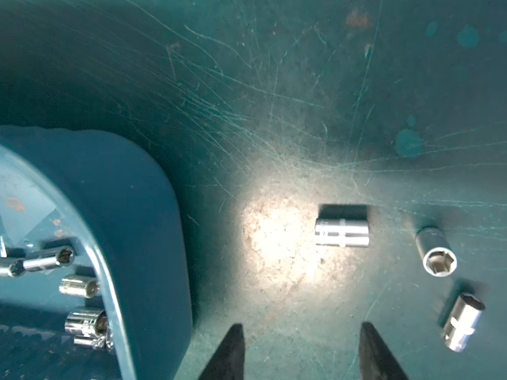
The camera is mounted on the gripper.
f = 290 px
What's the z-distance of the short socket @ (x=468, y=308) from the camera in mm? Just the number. 141
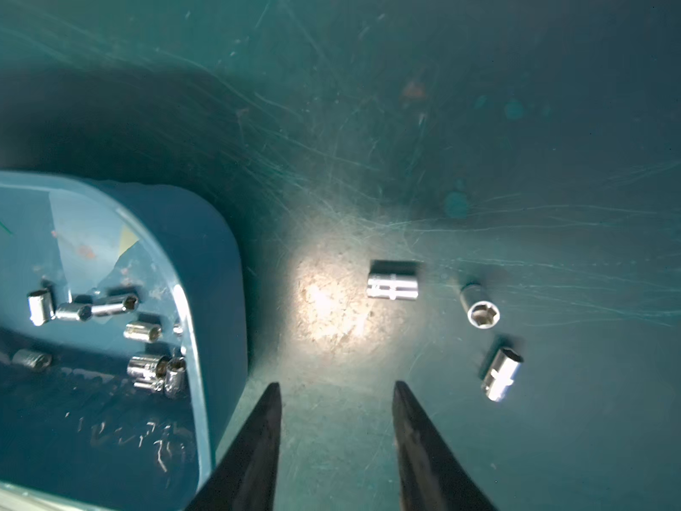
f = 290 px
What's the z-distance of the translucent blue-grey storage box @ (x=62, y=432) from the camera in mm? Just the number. 185
